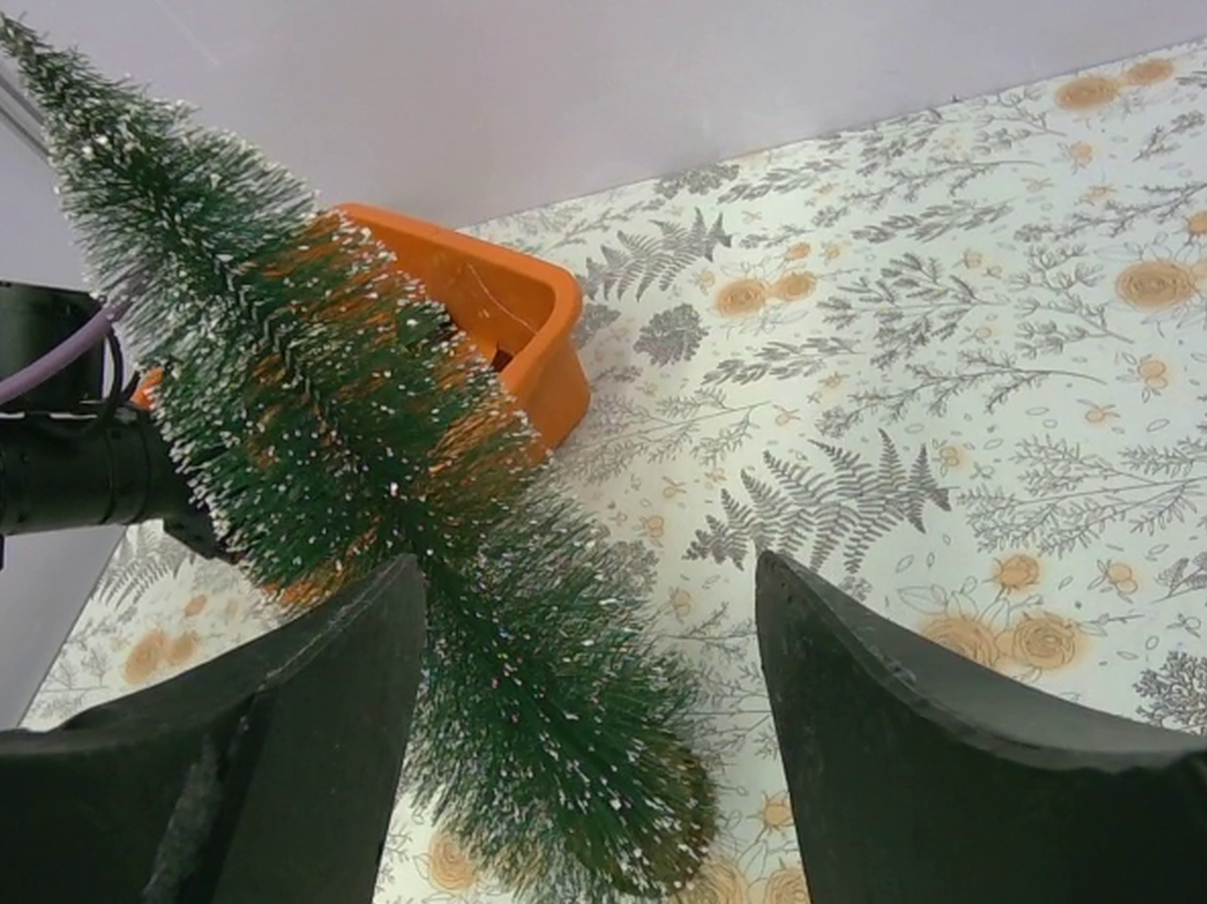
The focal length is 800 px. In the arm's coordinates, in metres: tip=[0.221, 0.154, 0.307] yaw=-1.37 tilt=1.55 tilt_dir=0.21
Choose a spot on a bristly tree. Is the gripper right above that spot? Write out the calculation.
Bristly tree: at (349, 436)
Going straight down, the gripper lands at: (874, 887)
Error right in the image ≈ -0.086 m
Error up in the image ≈ 0.081 m
Image right, in the arm's axes = (cos(yaw), sin(yaw)) = (cos(-1.37), sin(-1.37)) = (0.199, -0.980)
Image up, in the arm's axes = (-sin(yaw), cos(yaw)) = (0.980, 0.199)
Move = error right × image right + error up × image up = -0.086 × (0.199, -0.980) + 0.081 × (0.980, 0.199) = (0.062, 0.100) m
Target = tip + move = (0.221, 0.154) + (0.062, 0.100) = (0.283, 0.254) m
Length of the move = √(0.062² + 0.100²) = 0.118 m
Lined up (within 0.02 m)? 0.118 ≥ 0.02, so no
